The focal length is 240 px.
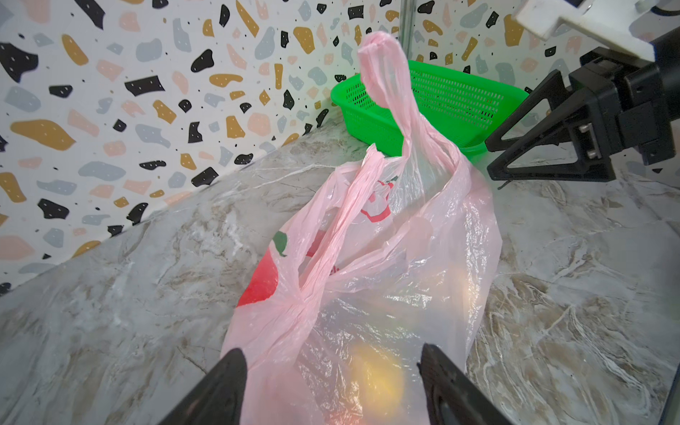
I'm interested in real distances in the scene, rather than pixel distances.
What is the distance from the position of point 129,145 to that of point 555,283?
0.737 m

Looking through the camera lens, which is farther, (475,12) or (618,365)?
(475,12)

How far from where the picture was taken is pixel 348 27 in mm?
625

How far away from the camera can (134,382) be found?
0.301m

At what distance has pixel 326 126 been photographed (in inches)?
26.40

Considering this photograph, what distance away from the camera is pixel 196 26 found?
1.429 ft

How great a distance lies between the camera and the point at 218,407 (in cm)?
6.6

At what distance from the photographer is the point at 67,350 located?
0.332m

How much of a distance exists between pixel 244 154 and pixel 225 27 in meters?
0.237

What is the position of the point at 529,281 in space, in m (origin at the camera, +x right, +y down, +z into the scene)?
(0.274, 0.095, 0.353)

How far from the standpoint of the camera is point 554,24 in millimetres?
183

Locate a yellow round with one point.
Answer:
[378, 382]

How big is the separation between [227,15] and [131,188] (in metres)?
0.361

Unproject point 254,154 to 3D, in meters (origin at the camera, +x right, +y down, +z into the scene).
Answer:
(-0.220, -0.137, 0.624)

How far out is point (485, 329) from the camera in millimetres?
314

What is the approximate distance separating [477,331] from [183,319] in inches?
16.12

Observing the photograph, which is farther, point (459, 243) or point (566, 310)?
point (566, 310)

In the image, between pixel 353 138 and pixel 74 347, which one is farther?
pixel 353 138
